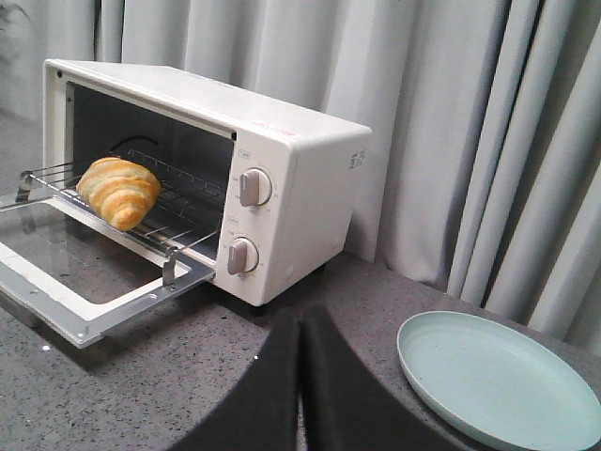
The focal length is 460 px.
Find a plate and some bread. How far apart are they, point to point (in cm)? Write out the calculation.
Plate: at (493, 382), depth ≈ 48.1 cm
Bread: at (117, 187), depth ≈ 48.4 cm
Gap across the image ≈ 44.1 cm
Depth gap = 48.4 - 48.1 = 0.3 cm
Straight-line distance = √(gap across the image² + depth gap²) = √(44.1² + 0.3²) = 44.1 cm
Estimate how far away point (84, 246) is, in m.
0.571
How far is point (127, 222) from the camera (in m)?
0.468
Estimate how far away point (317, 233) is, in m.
0.539
